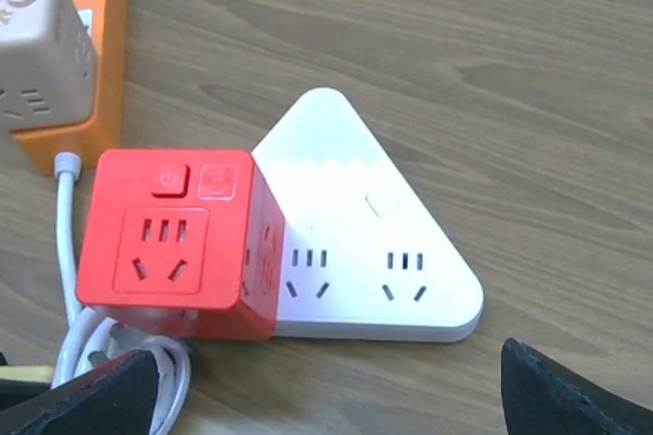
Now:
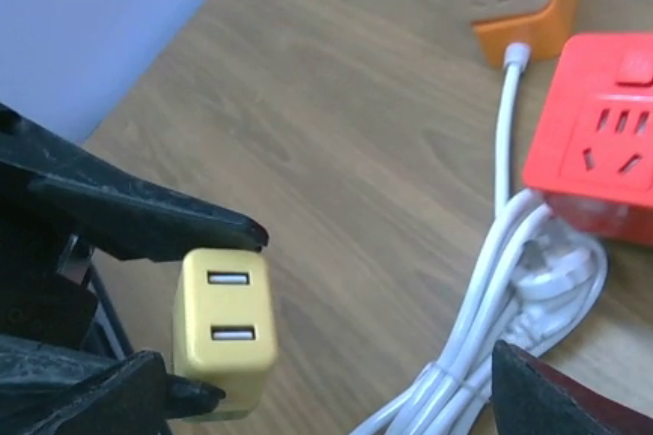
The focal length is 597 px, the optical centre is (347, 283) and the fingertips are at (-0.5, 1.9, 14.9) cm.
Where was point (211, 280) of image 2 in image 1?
out of view
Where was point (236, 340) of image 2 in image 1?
out of view
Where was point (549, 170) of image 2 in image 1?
[103, 284]
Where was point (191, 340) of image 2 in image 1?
out of view
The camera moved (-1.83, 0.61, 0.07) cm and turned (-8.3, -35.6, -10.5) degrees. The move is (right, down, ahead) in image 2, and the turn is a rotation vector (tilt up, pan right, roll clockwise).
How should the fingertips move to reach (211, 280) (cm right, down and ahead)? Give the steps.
Same point in image 1: out of view, so can't triangulate
Depth ≈ 17.2 cm
Right of the camera = (x - centre x) × depth / focal length = (211 - 347) × 17.2 / 597 = -3.9 cm
Down from the camera = (y - centre y) × depth / focal length = (280 - 283) × 17.2 / 597 = -0.1 cm
Offset = (right, down, depth) - fingertips = (-3.9, -0.1, 17.2) - (-0.5, 1.9, 14.9) = (-3.4, -2.0, 2.3) cm
Between the fingers? no
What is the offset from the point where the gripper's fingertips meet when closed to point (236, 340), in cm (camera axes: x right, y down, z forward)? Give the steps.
Same point in image 1: out of view, so can't triangulate
Depth ≈ 16.6 cm
Right of the camera = (x - centre x) × depth / focal length = (236 - 347) × 16.6 / 597 = -3.1 cm
Down from the camera = (y - centre y) × depth / focal length = (340 - 283) × 16.6 / 597 = 1.6 cm
Offset = (right, down, depth) - fingertips = (-3.1, 1.6, 16.6) - (-0.5, 1.9, 14.9) = (-2.6, -0.3, 1.7) cm
Between the fingers? maybe
